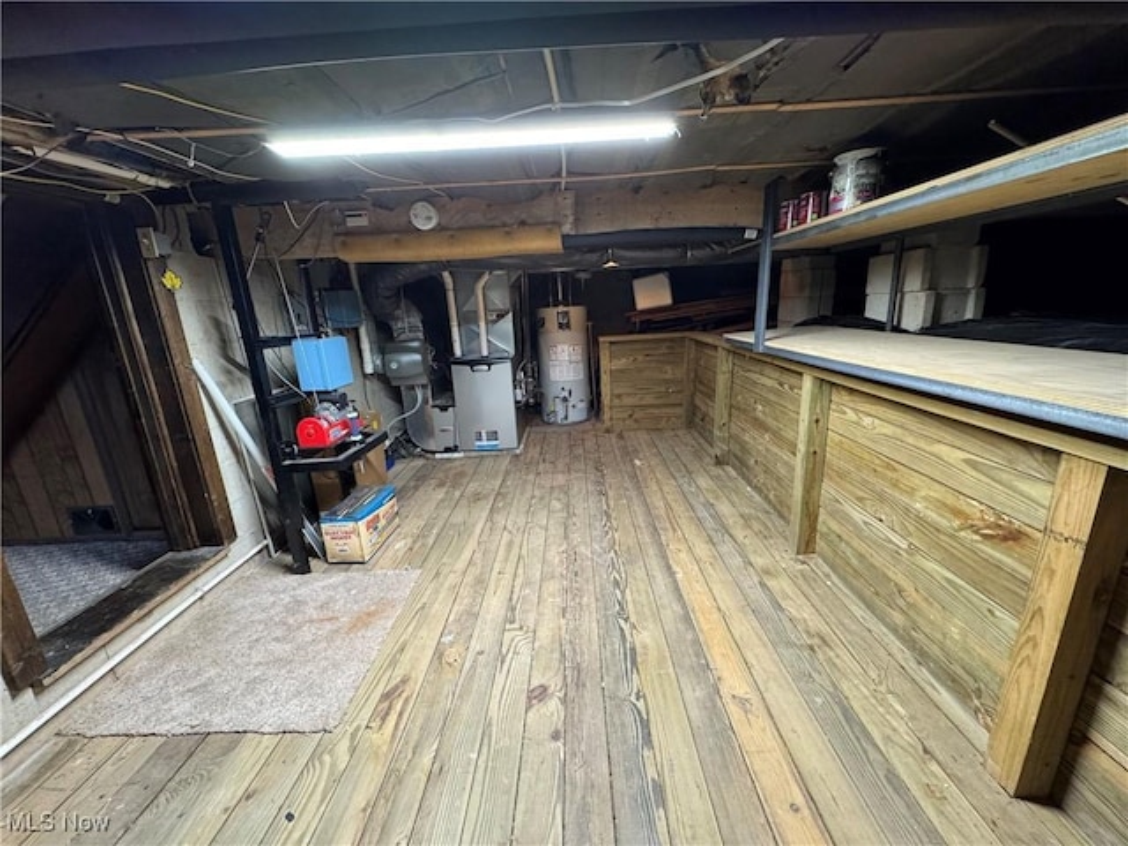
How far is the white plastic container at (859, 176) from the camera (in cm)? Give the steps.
Endpoints: (854, 149), (854, 208)
Real size ≈ 23.4 cm
Size in the image = 208 − 149 = 59 px
Focal length ≈ 430 px
Distance from the camera = focal length × real size ÷ size in the image = 430 × 23.4 ÷ 59 = 170.5 cm
